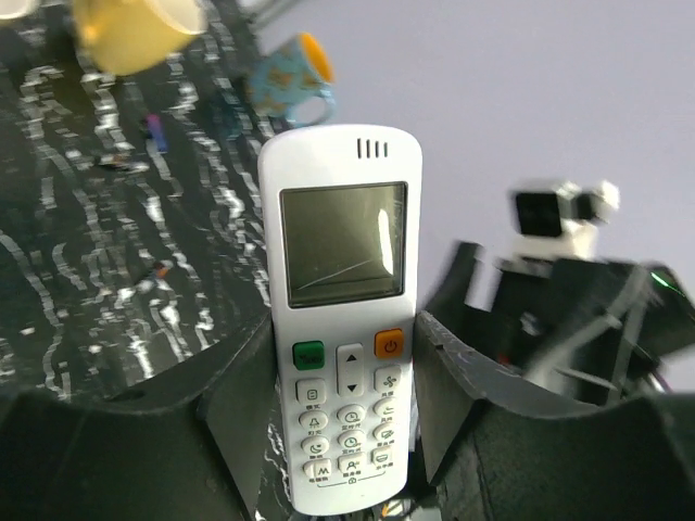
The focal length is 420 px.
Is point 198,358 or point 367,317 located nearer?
point 198,358

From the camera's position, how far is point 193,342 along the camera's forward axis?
41.9cm

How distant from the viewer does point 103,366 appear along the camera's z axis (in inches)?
13.20

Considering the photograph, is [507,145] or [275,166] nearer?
[275,166]

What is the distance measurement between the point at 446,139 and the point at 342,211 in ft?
2.21

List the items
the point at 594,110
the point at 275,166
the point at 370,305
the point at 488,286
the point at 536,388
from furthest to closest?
the point at 488,286
the point at 594,110
the point at 370,305
the point at 275,166
the point at 536,388

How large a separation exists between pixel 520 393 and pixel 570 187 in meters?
0.28

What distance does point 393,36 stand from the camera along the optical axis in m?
0.73

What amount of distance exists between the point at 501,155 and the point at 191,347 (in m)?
0.57

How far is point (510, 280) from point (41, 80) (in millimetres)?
437

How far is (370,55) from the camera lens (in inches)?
29.42

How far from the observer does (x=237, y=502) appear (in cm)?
8.8

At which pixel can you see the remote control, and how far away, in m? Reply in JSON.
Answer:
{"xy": [342, 327], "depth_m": 0.131}

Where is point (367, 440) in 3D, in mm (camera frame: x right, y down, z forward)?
(7, 62, 149)

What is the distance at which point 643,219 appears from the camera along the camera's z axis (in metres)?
0.66

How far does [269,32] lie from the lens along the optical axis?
31.61 inches

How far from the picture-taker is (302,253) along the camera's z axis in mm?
121

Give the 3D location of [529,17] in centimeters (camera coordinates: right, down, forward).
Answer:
(28.0, -38.3, 65.0)
